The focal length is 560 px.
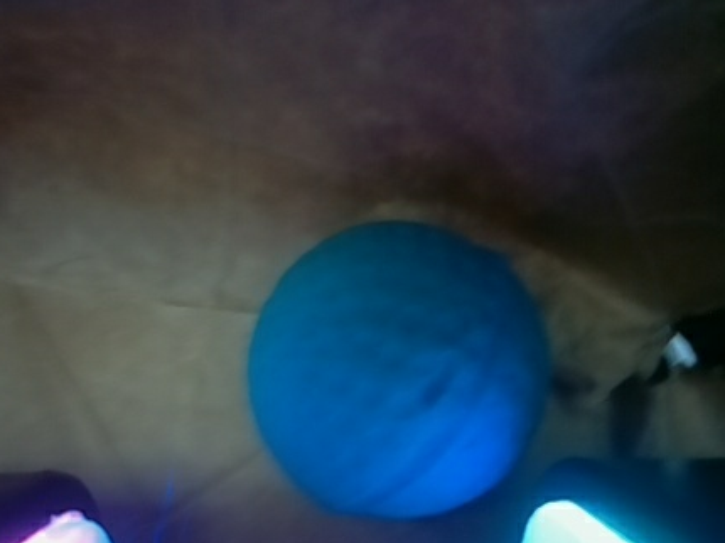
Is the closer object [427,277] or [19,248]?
[427,277]

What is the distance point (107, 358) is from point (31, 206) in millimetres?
30

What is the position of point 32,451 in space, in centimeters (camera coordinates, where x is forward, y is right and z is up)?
(8.0, -5.2, -2.8)

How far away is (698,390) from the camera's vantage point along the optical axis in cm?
8.4

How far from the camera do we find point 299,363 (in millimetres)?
67

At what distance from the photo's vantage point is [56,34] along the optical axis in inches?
2.81

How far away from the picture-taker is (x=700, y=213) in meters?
0.07

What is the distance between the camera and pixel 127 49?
2.98 inches

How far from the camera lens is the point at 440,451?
0.06 meters

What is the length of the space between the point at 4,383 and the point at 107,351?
1.7cm

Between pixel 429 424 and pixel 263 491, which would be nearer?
pixel 429 424

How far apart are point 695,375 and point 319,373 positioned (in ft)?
0.19

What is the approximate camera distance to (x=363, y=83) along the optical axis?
76 millimetres

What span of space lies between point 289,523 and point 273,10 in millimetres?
71

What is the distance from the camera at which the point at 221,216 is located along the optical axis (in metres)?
0.10

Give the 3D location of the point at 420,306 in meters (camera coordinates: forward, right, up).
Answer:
(0.066, 0.007, -0.004)

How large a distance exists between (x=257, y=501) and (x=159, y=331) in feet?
0.11

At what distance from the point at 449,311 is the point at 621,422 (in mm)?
43

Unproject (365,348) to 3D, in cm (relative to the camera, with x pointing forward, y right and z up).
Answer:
(6.4, 0.0, -0.9)

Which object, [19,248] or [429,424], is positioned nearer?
[429,424]

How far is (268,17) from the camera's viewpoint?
0.228 feet
